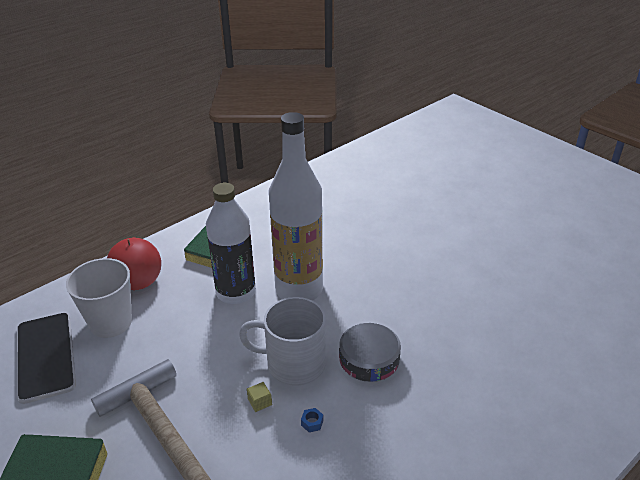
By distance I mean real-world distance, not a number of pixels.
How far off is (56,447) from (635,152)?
2.79 meters

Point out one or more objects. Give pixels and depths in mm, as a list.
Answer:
- bottle [296, 217]: 921 mm
- hammer [153, 415]: 834 mm

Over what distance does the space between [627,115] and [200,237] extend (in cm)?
170.8

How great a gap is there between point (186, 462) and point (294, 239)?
0.33 m

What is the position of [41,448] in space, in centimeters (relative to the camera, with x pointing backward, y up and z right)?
(-79.1, -24.9, -33.3)

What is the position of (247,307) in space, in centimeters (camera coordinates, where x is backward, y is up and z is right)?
(-101.9, -10.4, -11.2)

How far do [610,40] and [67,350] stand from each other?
3836mm

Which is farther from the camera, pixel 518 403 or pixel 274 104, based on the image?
pixel 274 104

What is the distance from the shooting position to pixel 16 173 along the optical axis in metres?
2.82

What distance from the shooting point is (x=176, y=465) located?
78.8 centimetres

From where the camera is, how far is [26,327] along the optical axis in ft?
3.21

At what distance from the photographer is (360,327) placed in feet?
3.07

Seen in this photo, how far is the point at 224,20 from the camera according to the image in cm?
243.0

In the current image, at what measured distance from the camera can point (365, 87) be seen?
3.43m

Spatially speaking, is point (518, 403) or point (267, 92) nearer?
point (518, 403)

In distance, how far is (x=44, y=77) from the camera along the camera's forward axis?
3.56m

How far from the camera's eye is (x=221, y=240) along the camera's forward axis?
94.7 centimetres

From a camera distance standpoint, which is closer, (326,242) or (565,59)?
(326,242)
